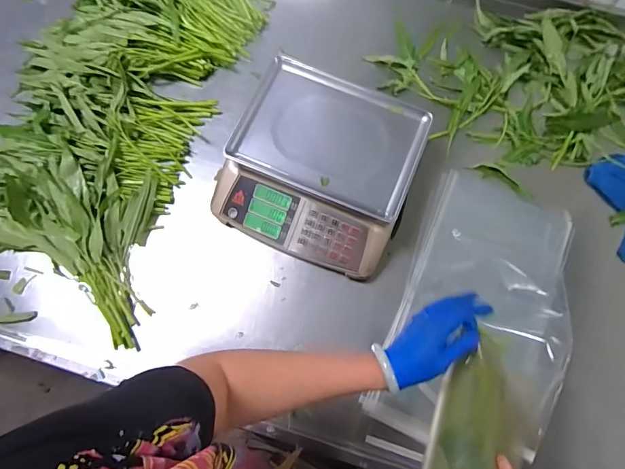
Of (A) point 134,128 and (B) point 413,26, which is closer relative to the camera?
(A) point 134,128

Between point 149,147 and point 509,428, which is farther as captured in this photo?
point 149,147

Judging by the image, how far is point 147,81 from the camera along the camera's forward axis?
780 mm

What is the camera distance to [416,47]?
818mm

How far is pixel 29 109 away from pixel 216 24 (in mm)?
389

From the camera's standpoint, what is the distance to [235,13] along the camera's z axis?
80.8cm

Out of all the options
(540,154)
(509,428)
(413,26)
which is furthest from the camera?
(413,26)

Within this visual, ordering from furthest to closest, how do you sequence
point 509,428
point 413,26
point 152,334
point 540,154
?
point 413,26 → point 540,154 → point 152,334 → point 509,428

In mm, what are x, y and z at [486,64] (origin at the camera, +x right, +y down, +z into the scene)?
(349, -342, 813)

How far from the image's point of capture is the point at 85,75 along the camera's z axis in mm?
758

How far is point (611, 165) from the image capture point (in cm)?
73.1

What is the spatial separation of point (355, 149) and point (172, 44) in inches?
16.40

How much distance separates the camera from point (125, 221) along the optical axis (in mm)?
703

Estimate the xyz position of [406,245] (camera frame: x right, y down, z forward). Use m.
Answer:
(0.171, 0.020, 0.736)

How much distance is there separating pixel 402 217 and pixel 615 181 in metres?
0.381

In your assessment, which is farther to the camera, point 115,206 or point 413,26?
point 413,26

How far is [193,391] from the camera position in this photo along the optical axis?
41.6cm

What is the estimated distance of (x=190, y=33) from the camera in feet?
2.547

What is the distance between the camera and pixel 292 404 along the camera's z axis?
45.2cm

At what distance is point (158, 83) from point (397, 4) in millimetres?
538

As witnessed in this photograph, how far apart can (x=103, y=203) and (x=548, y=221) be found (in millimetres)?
785

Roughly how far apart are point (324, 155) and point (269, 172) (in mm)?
97

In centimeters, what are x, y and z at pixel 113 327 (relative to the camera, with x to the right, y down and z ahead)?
(-33.3, 15.6, 67.7)
